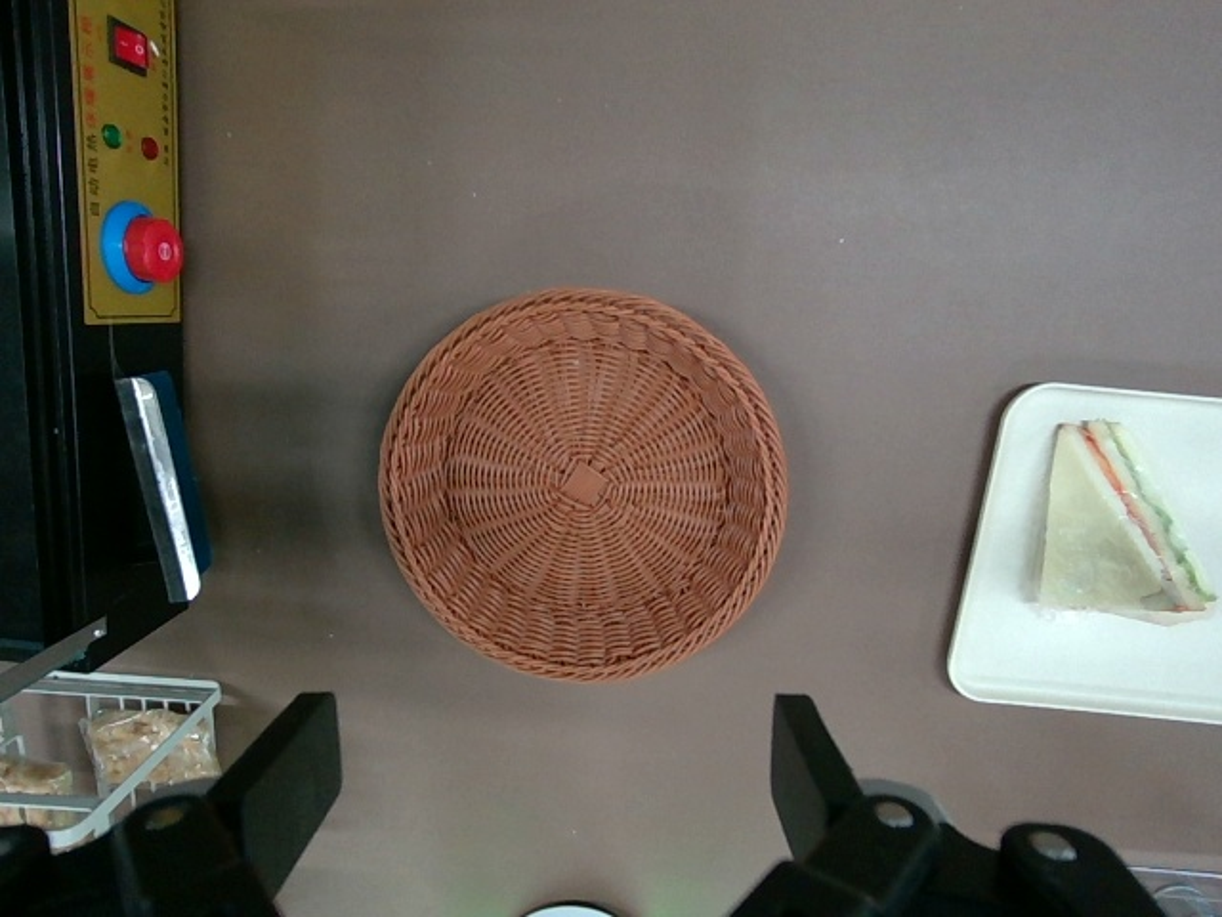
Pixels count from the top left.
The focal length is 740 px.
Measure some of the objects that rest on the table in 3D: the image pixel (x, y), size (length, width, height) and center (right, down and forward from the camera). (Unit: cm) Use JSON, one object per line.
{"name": "brown wicker basket", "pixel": [577, 484], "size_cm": [28.3, 28.1, 5.8], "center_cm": [-1.9, 2.2, 55.7]}

